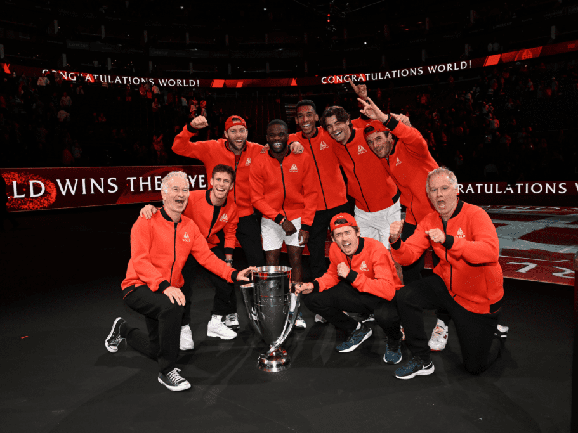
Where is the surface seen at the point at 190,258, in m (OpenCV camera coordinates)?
(-0.85, 0.37, 3.77)

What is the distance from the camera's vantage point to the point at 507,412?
2.53 meters

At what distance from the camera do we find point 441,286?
3.22m

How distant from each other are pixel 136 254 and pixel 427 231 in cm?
200

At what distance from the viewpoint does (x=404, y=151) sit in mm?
3826

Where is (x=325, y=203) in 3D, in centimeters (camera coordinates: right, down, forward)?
(35, -13, 433)

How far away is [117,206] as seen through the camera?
47.3 ft

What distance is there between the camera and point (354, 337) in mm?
3568

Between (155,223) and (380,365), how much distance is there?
195 centimetres

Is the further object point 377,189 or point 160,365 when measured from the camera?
point 377,189

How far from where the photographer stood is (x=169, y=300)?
9.74 feet

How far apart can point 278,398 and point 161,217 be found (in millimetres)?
1518

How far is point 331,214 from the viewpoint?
4.34 metres

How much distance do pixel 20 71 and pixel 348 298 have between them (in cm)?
2770

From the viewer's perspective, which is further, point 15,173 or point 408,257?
point 15,173

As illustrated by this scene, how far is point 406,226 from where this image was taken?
13.1 feet

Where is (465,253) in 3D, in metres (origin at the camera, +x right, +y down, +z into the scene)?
(1.11, 0.24, 2.79)

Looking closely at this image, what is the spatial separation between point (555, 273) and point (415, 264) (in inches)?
110

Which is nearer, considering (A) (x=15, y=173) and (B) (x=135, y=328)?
(B) (x=135, y=328)

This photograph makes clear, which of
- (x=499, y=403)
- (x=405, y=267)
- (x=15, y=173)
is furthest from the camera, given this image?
(x=15, y=173)

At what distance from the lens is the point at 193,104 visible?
20506mm

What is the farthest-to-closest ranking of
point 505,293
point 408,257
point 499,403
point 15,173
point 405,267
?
point 15,173 → point 505,293 → point 405,267 → point 408,257 → point 499,403

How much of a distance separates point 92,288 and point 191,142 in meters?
2.34
